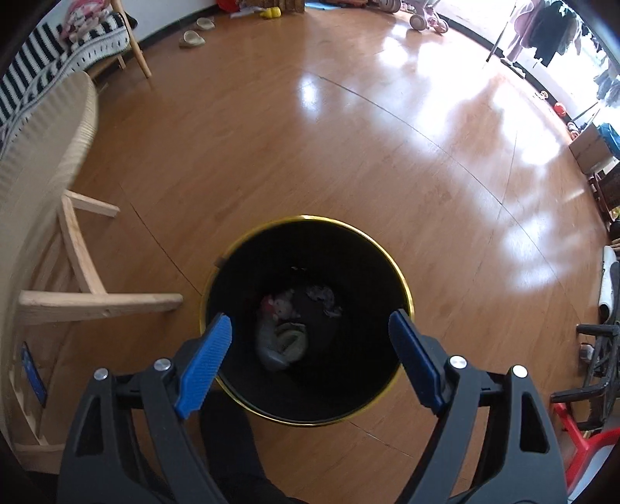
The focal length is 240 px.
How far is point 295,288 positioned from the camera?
17.77 inches

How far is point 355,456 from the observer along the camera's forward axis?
40.2 centimetres

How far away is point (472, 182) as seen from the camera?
62.3cm

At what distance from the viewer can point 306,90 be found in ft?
2.298

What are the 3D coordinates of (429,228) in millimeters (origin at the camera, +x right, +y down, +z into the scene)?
(309, -67, 566)

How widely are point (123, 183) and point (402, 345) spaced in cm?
85.9

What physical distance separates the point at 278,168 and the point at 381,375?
1.740 feet

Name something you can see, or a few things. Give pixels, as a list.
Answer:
- red stool (585, 450)

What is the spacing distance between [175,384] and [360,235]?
247 millimetres

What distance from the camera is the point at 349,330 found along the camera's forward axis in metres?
0.437

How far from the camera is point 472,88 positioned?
82.6 centimetres

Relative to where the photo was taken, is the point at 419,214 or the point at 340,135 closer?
the point at 419,214

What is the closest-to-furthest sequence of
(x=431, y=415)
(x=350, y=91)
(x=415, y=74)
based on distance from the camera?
(x=431, y=415)
(x=350, y=91)
(x=415, y=74)

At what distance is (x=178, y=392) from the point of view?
0.060 metres

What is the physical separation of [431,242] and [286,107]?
0.602 metres

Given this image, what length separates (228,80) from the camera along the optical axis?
719 mm

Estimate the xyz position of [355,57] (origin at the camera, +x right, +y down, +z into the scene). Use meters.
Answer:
(0.200, -0.904, 0.801)

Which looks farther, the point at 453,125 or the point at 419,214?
the point at 453,125
